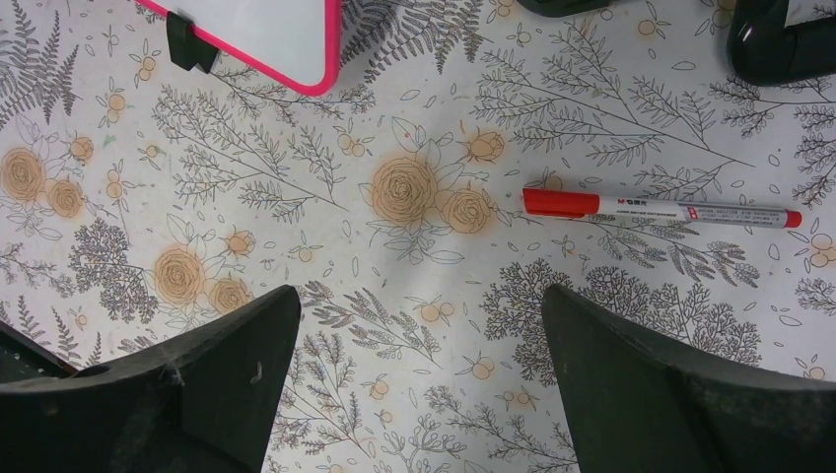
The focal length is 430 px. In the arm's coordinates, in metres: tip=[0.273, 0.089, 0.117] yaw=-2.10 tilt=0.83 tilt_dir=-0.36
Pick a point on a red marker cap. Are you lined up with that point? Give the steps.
Red marker cap: pixel (547, 202)
Spot straight below the gripper: (455, 259)
Gap right in the image ≈ 0.053 m
Gap up in the image ≈ 0.034 m
Image right, in the arm's axes = (cos(yaw), sin(yaw)) = (cos(-2.10), sin(-2.10)) = (-0.505, -0.863)
Image up, in the arm's axes = (-sin(yaw), cos(yaw)) = (0.863, -0.505)
Move = gap right × image right + gap up × image up = 0.053 × (-0.505, -0.863) + 0.034 × (0.863, -0.505) = (0.003, -0.063) m
Goal = tip + move = (0.273, 0.089) + (0.003, -0.063) = (0.276, 0.026) m
Distance to move = √(0.003² + (-0.063)²) = 0.063 m
Lined up (within 0.02 m)? 0.063 ≥ 0.02, so no
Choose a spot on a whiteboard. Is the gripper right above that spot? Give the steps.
Whiteboard: pixel (277, 33)
Spot straight below the gripper: (455, 259)
Gap right in the image ≈ -0.085 m
Gap up in the image ≈ 0.121 m
Image right, in the arm's axes = (cos(yaw), sin(yaw)) = (cos(-2.10), sin(-2.10)) = (-0.505, -0.863)
Image up, in the arm's axes = (-sin(yaw), cos(yaw)) = (0.863, -0.505)
Move = gap right × image right + gap up × image up = -0.085 × (-0.505, -0.863) + 0.121 × (0.863, -0.505) = (0.147, 0.012) m
Goal = tip + move = (0.273, 0.089) + (0.147, 0.012) = (0.420, 0.101) m
Distance to move = √(0.147² + 0.012²) = 0.147 m
Lined up (within 0.02 m)? 0.147 ≥ 0.02, so no
